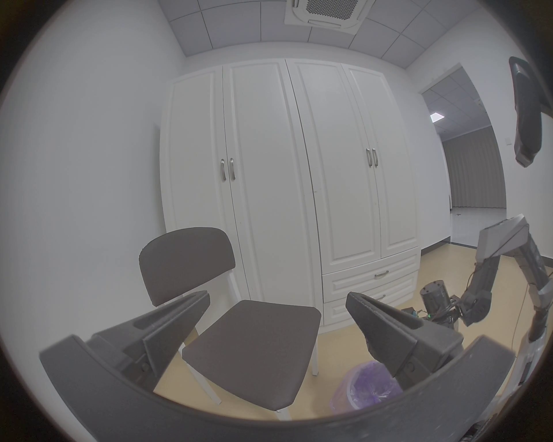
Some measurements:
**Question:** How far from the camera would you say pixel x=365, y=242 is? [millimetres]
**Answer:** About 767 millimetres.

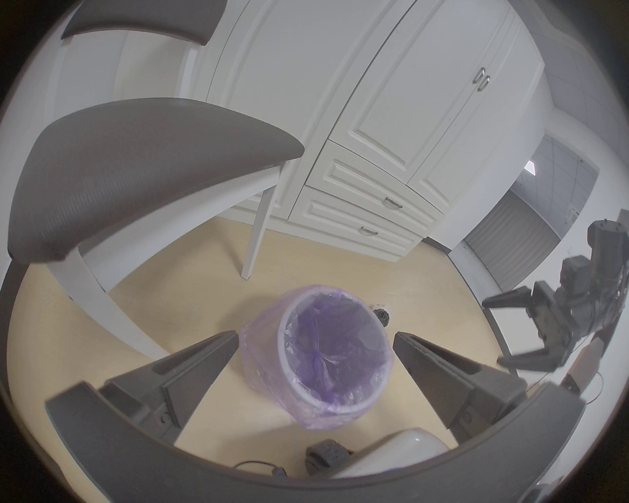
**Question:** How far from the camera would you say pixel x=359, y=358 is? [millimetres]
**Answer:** About 303 millimetres.

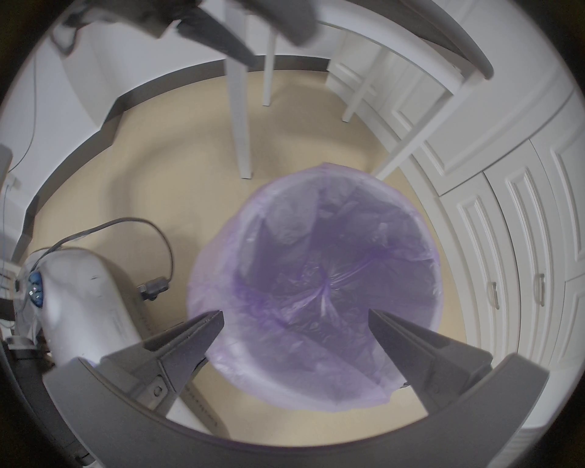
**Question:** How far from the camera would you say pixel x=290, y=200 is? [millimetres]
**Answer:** About 144 millimetres.

